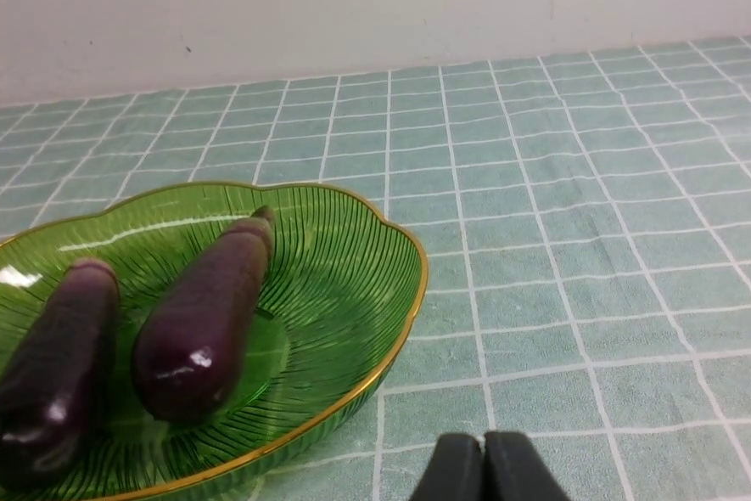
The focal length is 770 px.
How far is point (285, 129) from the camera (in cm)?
64.5
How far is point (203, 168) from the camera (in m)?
0.591
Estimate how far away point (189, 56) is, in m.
0.746
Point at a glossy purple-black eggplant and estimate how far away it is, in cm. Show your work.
Pixel: (43, 405)
Edges: (12, 355), (102, 398)
Size in pixels = √((102 − 12)² + (398 − 355)²) = 100 px
Actual size ≈ 4.2 cm
Depth = focal length × actual size ÷ size in pixels = 770 × 4.2 ÷ 100 = 32.3 cm
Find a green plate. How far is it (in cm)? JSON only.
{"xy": [344, 284], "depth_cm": 42.2}
